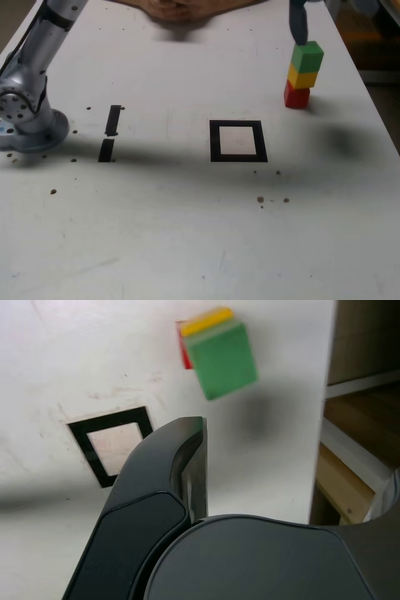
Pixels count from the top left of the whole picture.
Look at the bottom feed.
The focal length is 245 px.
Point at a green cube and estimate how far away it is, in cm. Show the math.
Position in the image: (222, 359)
Edges: (195, 370), (250, 348)
Size in the image = sqrt((250 - 195)**2 + (370 - 348)**2) = 59 px
Physical size ~ 4.2 cm
Depth = focal length * physical size / size in the image = 245 * 4.2 / 59 = 17.4 cm
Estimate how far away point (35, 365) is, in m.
0.25
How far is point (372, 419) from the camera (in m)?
1.04
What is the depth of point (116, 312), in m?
0.24
